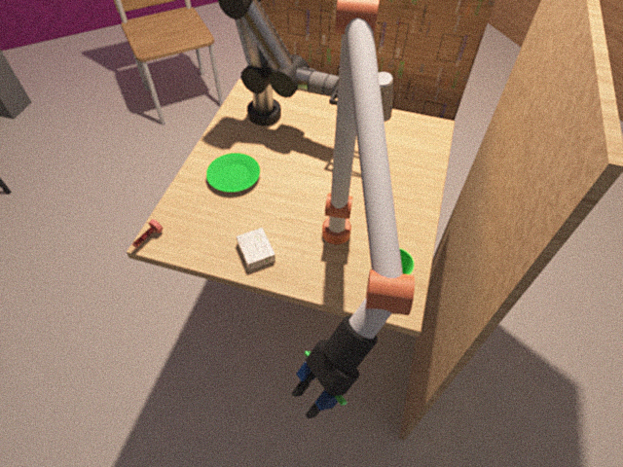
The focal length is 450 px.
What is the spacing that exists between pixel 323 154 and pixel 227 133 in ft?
1.021

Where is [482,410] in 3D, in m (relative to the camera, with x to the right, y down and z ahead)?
(0.679, 0.702, 1.790)

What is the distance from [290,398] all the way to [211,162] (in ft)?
3.359

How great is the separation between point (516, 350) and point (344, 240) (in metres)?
1.223

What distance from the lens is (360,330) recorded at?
0.643 metres

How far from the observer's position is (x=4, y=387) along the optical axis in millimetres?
1819

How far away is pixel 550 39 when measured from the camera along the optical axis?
94.1 centimetres

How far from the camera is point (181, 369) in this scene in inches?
73.71

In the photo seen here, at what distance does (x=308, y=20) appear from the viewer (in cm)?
145.4

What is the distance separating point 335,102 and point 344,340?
749 mm

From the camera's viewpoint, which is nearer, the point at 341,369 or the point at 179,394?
the point at 341,369

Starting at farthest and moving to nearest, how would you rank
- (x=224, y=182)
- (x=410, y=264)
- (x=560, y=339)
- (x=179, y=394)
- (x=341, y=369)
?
1. (x=560, y=339)
2. (x=179, y=394)
3. (x=224, y=182)
4. (x=410, y=264)
5. (x=341, y=369)

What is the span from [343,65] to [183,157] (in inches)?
79.22

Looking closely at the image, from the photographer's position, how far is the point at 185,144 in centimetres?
266.8

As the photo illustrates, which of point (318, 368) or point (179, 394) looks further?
point (179, 394)

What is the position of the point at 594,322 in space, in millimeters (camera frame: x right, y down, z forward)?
(1268, 400, 2021)

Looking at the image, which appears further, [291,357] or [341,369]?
[291,357]

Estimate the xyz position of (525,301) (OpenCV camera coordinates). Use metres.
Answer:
(0.987, 0.312, 2.080)

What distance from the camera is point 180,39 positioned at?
8.208ft

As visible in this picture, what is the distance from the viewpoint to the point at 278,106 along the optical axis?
1430 mm

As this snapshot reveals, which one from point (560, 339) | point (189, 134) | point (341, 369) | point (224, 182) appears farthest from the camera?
point (189, 134)

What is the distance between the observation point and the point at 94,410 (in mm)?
1772

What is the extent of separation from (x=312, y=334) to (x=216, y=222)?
942mm
